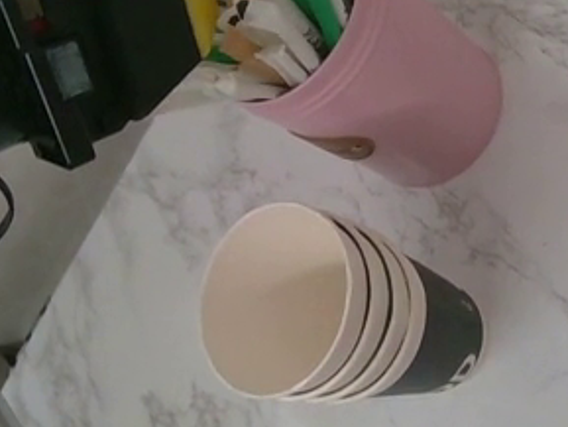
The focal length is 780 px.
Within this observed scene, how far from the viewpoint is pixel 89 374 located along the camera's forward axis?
66.7 cm

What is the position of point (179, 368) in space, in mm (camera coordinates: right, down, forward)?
(-77, 118, 600)

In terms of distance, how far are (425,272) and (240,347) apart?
10.3 centimetres

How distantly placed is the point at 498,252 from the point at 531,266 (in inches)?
0.92

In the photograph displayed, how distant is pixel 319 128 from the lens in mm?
412

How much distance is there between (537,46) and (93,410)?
0.450 metres

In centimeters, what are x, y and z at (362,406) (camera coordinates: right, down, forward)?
(5.0, 12.1, 48.7)

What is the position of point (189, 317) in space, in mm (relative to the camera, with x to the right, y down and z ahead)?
(-71, 80, 607)

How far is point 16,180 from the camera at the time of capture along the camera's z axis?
71.7 centimetres

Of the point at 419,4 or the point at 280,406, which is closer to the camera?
the point at 419,4

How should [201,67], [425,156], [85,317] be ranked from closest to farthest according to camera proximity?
[201,67] → [425,156] → [85,317]

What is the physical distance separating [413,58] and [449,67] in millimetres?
36

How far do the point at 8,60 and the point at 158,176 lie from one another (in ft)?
1.341

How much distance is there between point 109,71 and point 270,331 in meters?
0.136

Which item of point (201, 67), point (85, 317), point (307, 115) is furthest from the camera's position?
point (85, 317)

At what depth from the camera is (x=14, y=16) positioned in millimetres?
256

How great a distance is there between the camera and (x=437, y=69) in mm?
417

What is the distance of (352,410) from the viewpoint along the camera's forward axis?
19.35 inches

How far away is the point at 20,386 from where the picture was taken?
2.380 feet

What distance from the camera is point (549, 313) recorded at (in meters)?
0.422

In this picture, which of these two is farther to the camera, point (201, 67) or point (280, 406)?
point (280, 406)

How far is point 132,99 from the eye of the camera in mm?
288

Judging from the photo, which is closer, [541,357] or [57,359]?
[541,357]
